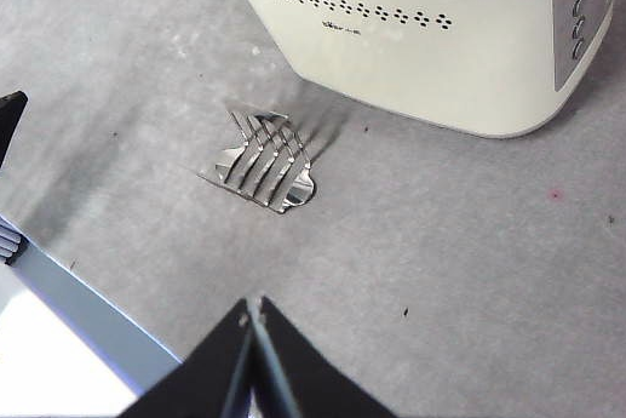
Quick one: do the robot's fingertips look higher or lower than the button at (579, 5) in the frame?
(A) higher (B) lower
(B) lower
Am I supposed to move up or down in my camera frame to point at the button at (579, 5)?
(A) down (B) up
(B) up
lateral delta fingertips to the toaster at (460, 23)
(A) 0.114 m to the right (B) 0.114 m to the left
(A) 0.114 m to the right
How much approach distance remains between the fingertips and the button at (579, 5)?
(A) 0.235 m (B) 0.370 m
(A) 0.235 m
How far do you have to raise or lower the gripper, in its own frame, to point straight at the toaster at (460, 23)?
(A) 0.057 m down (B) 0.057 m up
(B) 0.057 m up
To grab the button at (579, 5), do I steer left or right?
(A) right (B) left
(A) right
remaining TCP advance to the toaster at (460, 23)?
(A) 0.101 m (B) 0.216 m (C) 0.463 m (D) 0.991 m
(B) 0.216 m
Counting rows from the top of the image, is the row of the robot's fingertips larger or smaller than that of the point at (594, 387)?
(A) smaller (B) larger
(A) smaller
